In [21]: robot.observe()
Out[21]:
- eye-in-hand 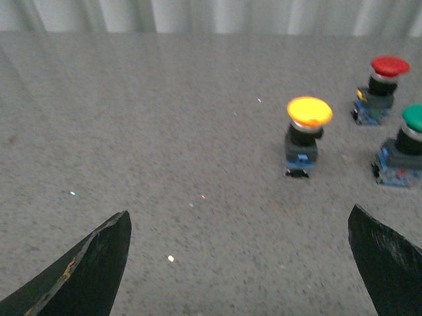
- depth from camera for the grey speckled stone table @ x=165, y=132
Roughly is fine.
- 34 centimeters
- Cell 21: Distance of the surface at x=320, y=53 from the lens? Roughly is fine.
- 51 centimeters
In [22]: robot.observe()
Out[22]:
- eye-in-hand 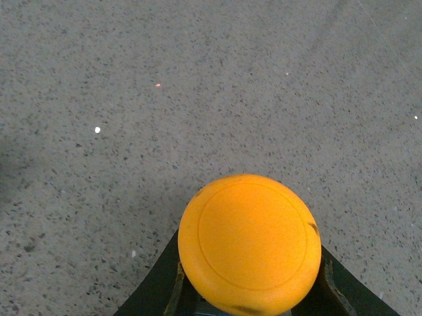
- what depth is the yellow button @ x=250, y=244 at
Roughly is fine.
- 7 centimeters
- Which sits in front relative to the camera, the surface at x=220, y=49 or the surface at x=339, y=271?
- The surface at x=339, y=271
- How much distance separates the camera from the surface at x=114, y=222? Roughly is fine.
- 15 centimeters
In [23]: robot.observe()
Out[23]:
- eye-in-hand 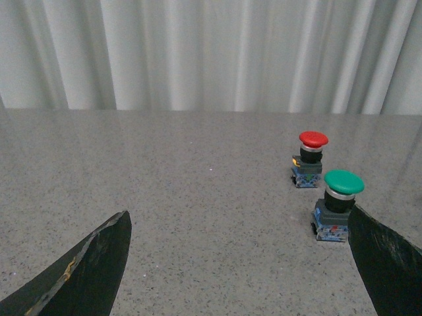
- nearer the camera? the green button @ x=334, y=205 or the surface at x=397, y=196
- The green button @ x=334, y=205
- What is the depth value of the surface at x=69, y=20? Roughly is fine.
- 58 centimeters
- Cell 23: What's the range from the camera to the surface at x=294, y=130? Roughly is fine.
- 57 centimeters
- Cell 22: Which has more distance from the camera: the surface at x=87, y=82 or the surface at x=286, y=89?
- The surface at x=286, y=89
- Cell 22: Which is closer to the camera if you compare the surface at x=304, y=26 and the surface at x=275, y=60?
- The surface at x=275, y=60
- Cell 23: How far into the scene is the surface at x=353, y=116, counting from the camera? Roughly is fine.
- 65 centimeters
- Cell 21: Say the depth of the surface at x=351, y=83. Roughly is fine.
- 41 centimeters
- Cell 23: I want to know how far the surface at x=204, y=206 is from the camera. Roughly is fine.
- 34 centimeters
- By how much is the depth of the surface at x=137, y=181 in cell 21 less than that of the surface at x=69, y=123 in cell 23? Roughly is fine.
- 32 centimeters
